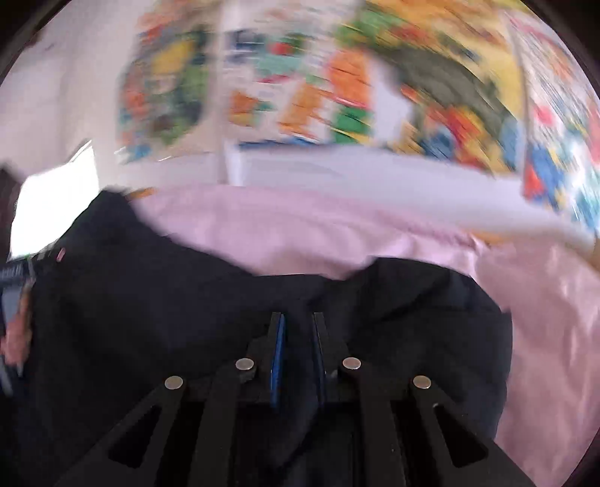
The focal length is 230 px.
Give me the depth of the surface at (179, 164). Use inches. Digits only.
18.9
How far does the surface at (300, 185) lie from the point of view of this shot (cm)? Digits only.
39.0
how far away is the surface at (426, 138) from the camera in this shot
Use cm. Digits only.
26.9
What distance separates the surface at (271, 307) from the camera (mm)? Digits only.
158
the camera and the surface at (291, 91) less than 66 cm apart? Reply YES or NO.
YES
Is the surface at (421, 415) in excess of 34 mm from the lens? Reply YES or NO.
YES
